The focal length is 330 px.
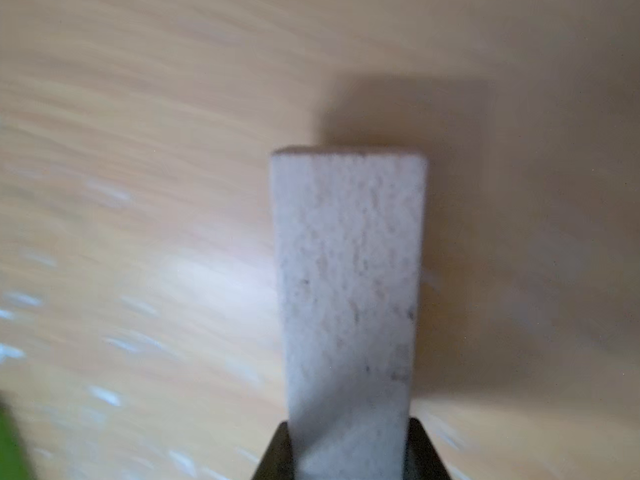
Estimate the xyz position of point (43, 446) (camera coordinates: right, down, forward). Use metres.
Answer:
(-0.112, 0.078, 0.140)

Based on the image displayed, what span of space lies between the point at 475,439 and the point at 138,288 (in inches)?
4.40

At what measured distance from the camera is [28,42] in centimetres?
8.6

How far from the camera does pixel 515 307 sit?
84 mm

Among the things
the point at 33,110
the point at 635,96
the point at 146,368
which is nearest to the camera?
the point at 635,96

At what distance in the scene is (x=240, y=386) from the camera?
4.33 inches

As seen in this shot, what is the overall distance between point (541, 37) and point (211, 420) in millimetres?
137

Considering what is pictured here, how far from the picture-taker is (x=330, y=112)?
7.7cm

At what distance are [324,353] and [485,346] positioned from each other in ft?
0.158

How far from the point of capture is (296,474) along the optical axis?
0.267 feet

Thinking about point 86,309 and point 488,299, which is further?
point 86,309

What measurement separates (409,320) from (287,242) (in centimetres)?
2.9

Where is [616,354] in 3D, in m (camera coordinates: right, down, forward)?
(0.078, 0.028, 0.083)

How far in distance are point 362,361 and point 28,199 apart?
0.340 ft

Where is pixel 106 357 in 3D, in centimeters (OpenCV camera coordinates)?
(-7.2, 3.7, 11.7)

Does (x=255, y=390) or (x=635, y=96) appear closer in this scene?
(x=635, y=96)

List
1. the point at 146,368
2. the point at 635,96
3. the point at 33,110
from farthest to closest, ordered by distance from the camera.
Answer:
the point at 146,368, the point at 33,110, the point at 635,96

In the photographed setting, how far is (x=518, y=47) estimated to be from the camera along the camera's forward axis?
2.61 inches

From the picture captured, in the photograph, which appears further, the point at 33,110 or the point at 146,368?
the point at 146,368

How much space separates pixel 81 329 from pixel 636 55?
16.2 cm

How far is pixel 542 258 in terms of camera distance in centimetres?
7.9

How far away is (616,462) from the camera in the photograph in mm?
93

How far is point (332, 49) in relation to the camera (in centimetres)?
7.3
